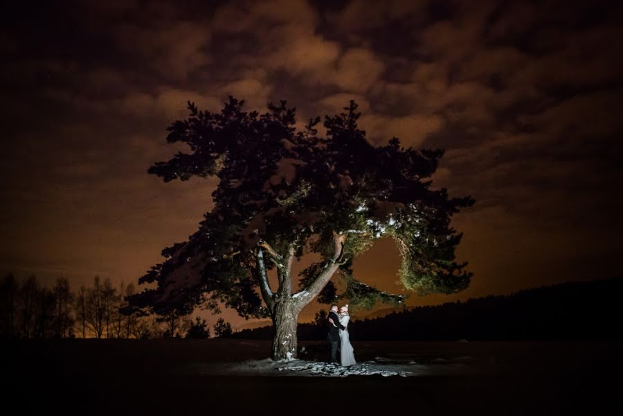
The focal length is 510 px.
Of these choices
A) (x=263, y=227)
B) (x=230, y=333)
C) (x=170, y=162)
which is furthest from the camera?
(x=230, y=333)

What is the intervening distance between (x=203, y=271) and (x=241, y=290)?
4.74 m

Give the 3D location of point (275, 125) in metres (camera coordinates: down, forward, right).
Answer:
(-4.18, 26.00, -1.84)

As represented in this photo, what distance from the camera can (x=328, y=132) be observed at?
997 inches

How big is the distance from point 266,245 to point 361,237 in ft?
16.3

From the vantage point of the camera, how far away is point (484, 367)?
23297 mm

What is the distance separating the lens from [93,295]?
253ft

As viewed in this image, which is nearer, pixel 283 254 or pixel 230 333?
pixel 283 254

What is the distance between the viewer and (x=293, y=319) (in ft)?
87.1

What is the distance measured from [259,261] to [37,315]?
65609 millimetres

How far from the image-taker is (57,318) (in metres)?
78.7

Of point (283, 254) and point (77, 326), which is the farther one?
point (77, 326)

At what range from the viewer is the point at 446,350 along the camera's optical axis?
122 feet

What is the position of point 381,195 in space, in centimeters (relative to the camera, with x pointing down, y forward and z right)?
(-58, 2478, 339)

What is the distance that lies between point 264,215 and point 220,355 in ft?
52.7

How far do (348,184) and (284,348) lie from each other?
9.18 metres

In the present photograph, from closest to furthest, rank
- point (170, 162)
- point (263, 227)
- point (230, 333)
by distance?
point (263, 227) → point (170, 162) → point (230, 333)

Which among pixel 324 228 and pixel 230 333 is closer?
pixel 324 228

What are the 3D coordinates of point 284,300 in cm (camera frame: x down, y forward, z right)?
(484, 2694, -143)

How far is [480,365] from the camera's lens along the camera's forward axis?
24.8 m

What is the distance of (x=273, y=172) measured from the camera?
23.0 meters

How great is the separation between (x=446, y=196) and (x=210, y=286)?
12679mm

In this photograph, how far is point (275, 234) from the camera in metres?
23.9
